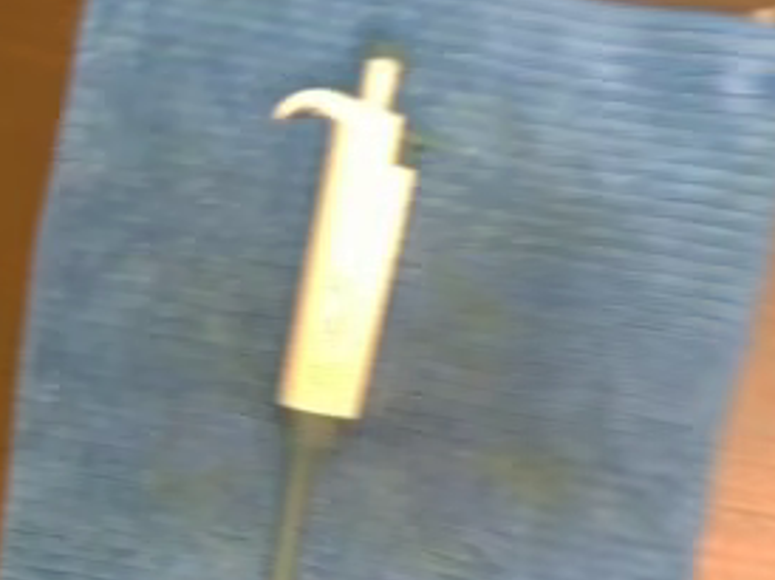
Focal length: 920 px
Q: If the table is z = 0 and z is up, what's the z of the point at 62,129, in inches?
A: About 0.0 inches.
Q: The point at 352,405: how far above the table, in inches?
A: About 0.7 inches.
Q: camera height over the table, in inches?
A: About 14.8 inches.
